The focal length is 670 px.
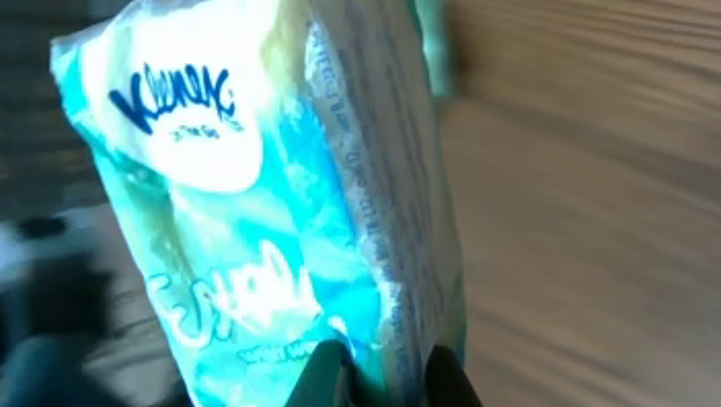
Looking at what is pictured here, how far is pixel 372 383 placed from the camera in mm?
89

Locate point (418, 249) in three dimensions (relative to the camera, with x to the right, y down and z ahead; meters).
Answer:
(0.008, 0.006, 0.095)

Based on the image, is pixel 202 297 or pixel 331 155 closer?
pixel 331 155

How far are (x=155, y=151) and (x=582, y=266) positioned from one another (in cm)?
23.1

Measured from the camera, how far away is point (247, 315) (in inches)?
4.17

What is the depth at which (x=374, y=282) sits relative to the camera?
8.7 centimetres

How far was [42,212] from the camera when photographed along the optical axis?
0.611 metres

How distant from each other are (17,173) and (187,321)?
54.5cm

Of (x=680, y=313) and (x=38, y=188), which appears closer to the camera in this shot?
(x=680, y=313)

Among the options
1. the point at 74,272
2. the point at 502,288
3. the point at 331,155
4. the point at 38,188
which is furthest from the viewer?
the point at 74,272

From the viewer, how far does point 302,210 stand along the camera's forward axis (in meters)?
0.087

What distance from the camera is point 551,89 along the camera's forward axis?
292 millimetres

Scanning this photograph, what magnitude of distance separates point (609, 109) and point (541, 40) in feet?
0.158

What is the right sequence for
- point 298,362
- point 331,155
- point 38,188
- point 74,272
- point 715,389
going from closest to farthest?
point 331,155, point 298,362, point 715,389, point 38,188, point 74,272

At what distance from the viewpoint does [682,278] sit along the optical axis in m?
0.250

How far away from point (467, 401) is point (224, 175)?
0.043m

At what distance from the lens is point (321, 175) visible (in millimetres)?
83

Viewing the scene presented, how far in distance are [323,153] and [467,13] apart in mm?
271

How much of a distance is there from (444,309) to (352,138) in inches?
1.35

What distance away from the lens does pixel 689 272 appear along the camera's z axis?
0.248 m

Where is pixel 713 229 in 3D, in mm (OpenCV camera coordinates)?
(130, 9, 238)

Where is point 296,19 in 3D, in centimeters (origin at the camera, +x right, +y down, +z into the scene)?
(-0.7, -2.1, 7.6)

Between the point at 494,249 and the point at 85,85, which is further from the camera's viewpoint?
the point at 494,249
